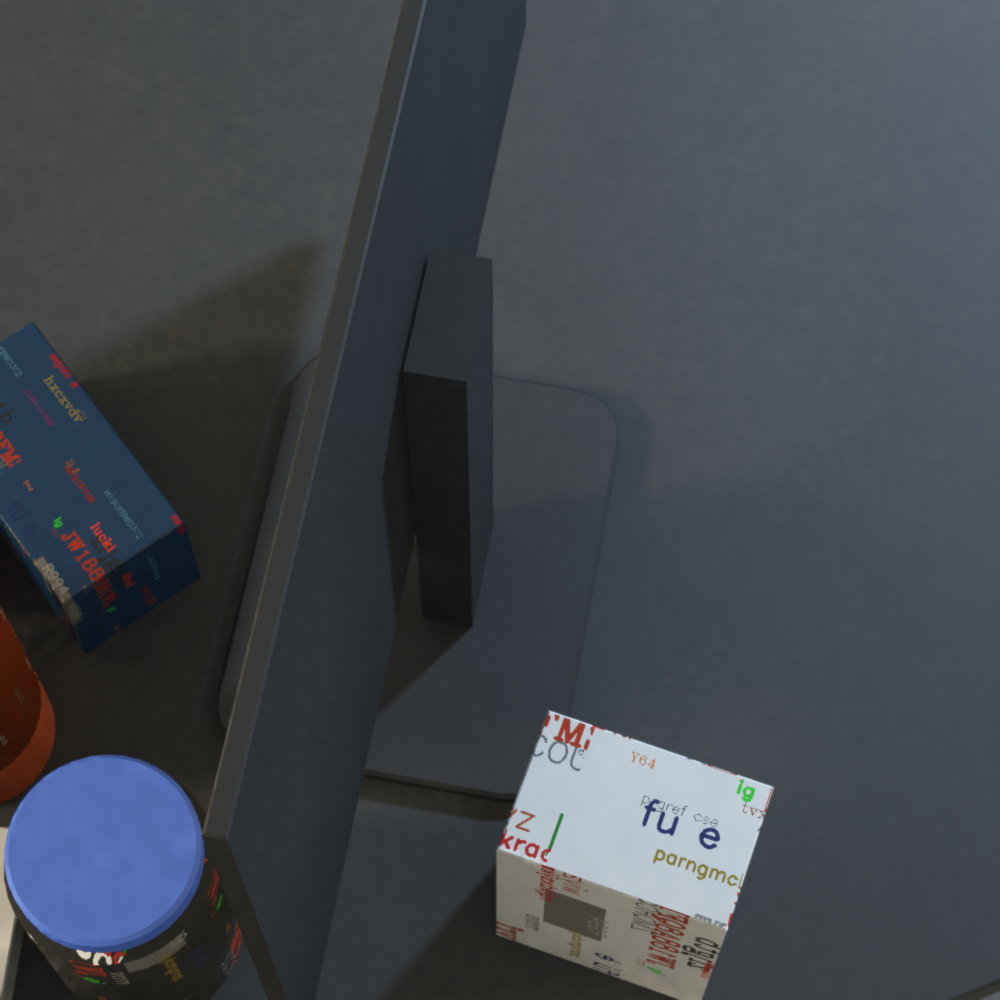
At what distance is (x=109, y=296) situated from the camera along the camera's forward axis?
1.273 meters

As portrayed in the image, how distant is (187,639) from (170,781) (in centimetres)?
18.9

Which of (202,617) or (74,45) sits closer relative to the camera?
(202,617)

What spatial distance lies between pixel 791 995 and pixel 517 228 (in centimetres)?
42.6

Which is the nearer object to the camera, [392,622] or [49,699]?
[392,622]

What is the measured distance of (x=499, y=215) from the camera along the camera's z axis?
1.293 metres

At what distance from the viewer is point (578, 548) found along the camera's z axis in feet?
3.957

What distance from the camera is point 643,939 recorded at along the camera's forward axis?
1050 millimetres

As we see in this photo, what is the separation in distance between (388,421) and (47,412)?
0.288 meters

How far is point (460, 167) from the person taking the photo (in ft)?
3.395

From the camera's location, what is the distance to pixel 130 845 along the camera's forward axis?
3.293ft

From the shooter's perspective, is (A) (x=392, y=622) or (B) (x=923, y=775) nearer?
(A) (x=392, y=622)

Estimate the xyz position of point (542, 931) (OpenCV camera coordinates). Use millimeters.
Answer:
(19, 195, 1101)

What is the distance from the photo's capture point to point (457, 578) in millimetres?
1134

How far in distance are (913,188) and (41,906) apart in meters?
0.609

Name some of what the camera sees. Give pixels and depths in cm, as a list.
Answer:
- monitor [387,487]: 97.0 cm

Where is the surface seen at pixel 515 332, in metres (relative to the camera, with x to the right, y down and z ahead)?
(0.008, -0.087, 1.265)

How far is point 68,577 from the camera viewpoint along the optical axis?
1133 millimetres
